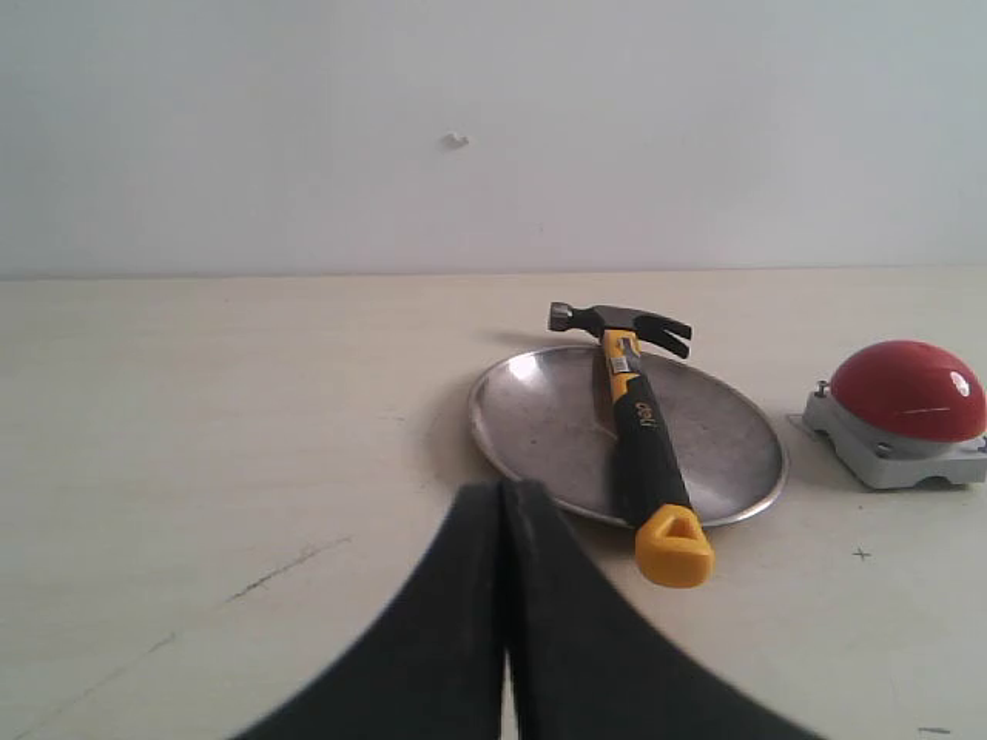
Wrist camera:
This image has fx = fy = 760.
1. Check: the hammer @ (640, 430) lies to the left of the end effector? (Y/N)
N
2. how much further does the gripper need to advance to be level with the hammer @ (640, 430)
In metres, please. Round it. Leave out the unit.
0.28
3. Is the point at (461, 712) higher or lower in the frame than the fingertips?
lower
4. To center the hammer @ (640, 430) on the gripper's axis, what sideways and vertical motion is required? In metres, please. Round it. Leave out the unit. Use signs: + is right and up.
[0.08, -0.13]
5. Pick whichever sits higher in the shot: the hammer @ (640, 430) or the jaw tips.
the hammer @ (640, 430)
